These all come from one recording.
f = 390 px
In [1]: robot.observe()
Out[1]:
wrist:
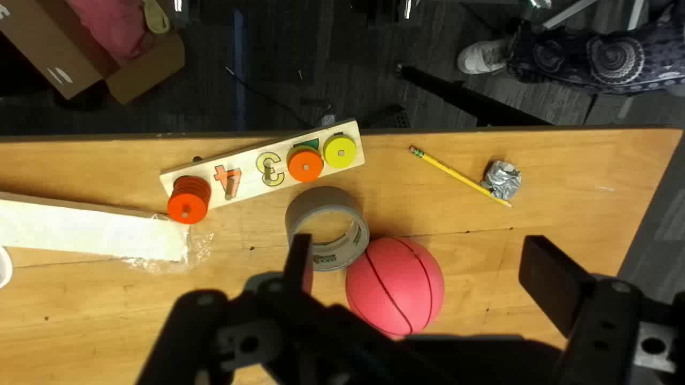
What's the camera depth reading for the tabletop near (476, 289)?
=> about 59.8 centimeters
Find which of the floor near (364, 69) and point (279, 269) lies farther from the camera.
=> the floor near (364, 69)
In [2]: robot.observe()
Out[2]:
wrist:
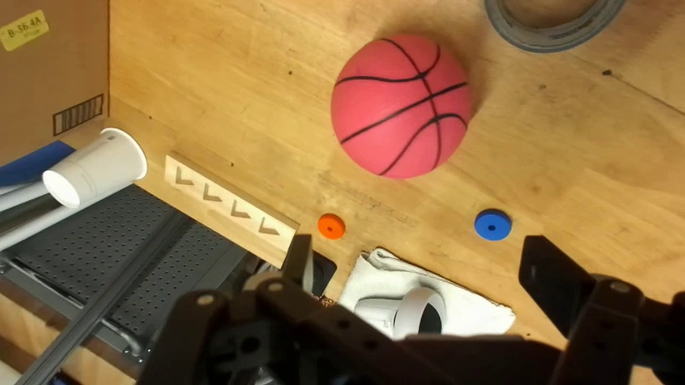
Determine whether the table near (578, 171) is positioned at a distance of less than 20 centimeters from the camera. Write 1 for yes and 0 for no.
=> 0
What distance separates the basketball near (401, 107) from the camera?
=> about 28.8 centimeters
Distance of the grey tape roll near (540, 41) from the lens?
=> about 28.6 centimeters
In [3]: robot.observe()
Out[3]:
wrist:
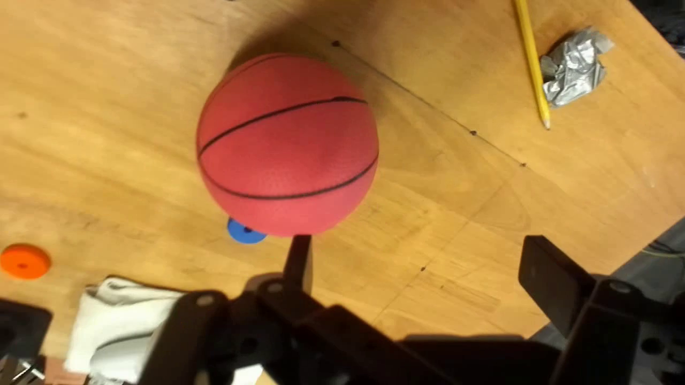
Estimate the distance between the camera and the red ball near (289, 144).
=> about 20.6 centimeters
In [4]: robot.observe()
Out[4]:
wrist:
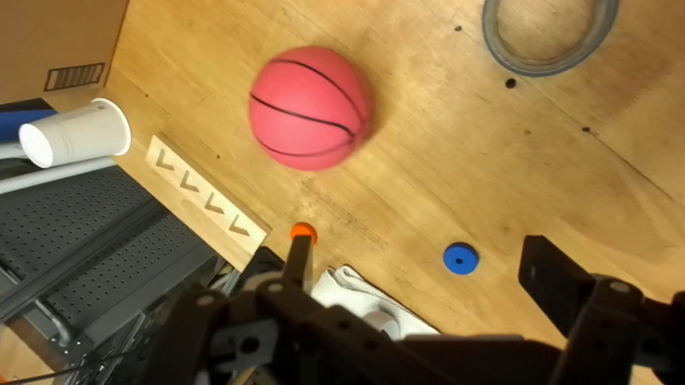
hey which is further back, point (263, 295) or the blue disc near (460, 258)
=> the blue disc near (460, 258)
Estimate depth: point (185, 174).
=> about 55.3 centimeters
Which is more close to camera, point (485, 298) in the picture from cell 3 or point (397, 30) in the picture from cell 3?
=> point (397, 30) in the picture from cell 3
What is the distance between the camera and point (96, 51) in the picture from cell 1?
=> about 93.9 centimeters
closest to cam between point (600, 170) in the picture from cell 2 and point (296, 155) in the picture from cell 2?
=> point (600, 170) in the picture from cell 2
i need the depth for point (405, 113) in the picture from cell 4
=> about 41.1 centimeters
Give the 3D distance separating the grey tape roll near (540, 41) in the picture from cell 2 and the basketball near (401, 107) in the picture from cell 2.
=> about 11.2 centimeters
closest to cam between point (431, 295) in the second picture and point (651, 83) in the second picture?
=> point (651, 83) in the second picture
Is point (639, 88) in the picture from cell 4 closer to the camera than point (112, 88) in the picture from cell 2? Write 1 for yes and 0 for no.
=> 1
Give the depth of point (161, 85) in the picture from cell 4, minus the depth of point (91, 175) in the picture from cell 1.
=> 11.8 centimeters
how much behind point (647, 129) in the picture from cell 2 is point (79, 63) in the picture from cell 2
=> about 12.8 centimeters
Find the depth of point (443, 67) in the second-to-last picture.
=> about 31.1 centimeters
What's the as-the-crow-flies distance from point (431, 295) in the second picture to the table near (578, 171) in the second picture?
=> about 21.9 centimeters
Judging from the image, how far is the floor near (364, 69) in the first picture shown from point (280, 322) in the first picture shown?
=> about 121.0 centimeters
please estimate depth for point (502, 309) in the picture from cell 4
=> about 45.5 centimeters
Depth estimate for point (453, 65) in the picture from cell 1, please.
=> about 127.9 centimeters
